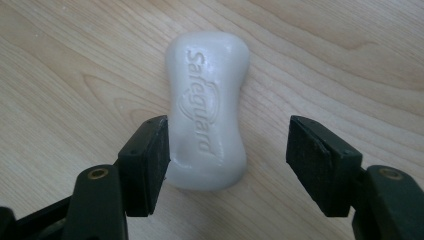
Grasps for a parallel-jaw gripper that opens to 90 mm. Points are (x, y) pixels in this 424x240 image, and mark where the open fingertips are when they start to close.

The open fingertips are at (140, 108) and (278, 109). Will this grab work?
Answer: Yes

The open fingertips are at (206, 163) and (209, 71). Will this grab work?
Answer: No

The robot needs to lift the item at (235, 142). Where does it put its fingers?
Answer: [[160, 115], [258, 111]]

